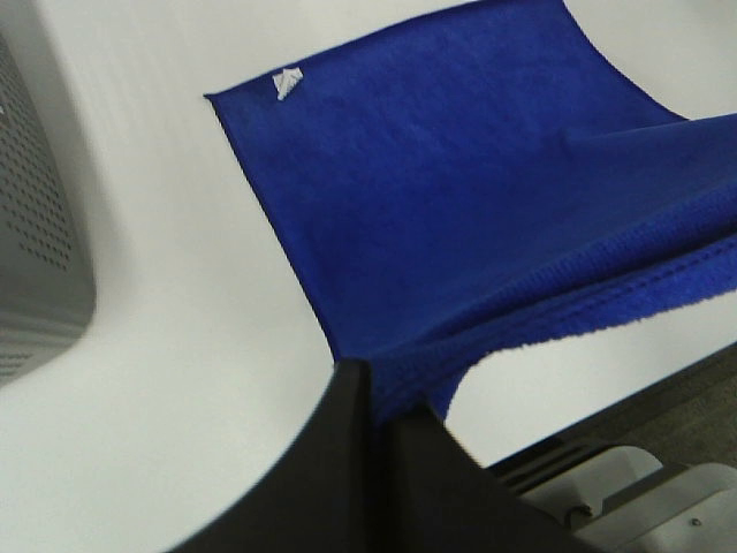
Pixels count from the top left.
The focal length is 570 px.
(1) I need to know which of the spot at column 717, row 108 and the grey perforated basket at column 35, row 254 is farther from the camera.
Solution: the spot at column 717, row 108
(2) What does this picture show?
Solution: A dark gripper is at a blue cloth that is partly spread on a white surface, with part of a grey perforated container at the left.
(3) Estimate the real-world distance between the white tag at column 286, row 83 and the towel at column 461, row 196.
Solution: 17.9 centimetres
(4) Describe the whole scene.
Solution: A blue cloth with a small white tag near one corner lies on a white surface, with its near edge raised towards a dark gripper. Part of a grey container with small holes is at the left edge. At the lower right, past the edge of the surface, there are some white and dark mechanical-looking parts.
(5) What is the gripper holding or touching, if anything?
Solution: The edge of a blue cloth
